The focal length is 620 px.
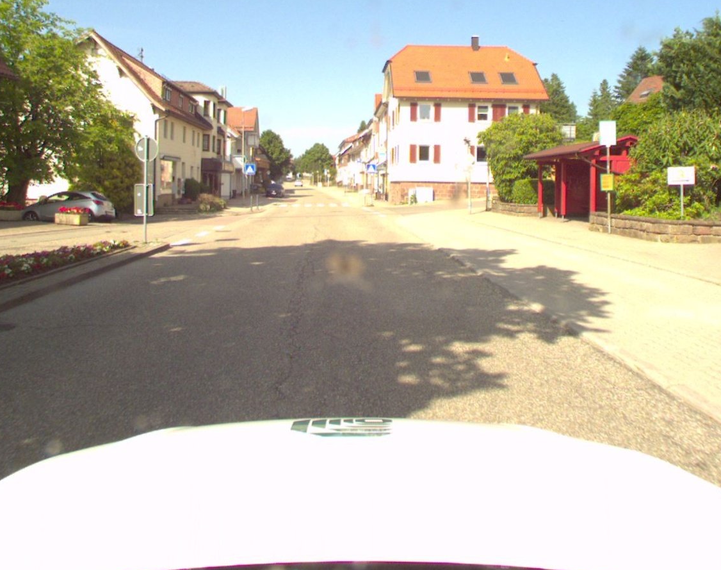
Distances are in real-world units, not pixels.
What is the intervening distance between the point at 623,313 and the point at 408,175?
36.0m

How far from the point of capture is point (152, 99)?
3433cm

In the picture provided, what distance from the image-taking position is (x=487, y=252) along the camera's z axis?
1392 centimetres

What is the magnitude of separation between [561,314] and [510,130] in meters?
22.4

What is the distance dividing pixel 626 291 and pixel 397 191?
1470 inches

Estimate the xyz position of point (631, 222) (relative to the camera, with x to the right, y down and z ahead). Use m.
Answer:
(7.19, -1.71, 16.87)

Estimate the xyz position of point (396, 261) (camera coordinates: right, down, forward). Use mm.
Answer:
(687, -495, 12452)

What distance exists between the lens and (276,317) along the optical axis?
739cm

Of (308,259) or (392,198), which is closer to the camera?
(308,259)

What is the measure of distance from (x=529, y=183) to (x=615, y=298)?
1893cm

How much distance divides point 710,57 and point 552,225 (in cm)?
679

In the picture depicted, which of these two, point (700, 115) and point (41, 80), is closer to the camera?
point (700, 115)

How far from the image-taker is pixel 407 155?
42.4m

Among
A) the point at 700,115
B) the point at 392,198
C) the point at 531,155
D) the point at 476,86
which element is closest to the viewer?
the point at 700,115

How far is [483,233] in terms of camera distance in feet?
61.5

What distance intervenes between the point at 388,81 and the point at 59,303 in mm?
44428

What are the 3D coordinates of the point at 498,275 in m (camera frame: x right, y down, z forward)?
(2.26, -0.18, 10.46)

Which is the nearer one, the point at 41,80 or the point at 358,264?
the point at 358,264

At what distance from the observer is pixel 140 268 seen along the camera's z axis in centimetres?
1152

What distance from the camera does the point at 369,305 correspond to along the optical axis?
8.09 metres

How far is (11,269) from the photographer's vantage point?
30.5 feet

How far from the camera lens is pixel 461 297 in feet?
28.3

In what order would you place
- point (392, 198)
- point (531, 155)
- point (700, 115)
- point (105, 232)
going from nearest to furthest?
1. point (700, 115)
2. point (105, 232)
3. point (531, 155)
4. point (392, 198)
